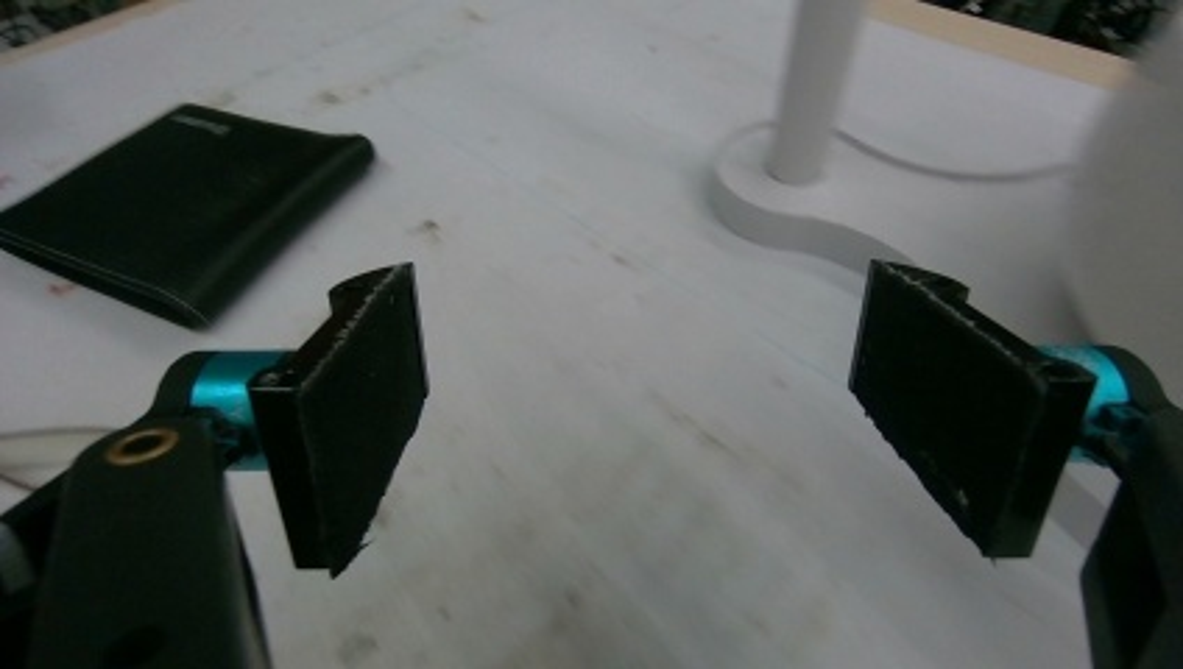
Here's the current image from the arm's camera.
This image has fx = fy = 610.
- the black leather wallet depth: 221 mm.
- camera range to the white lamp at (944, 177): 206 mm.
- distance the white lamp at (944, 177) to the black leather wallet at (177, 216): 273 mm.
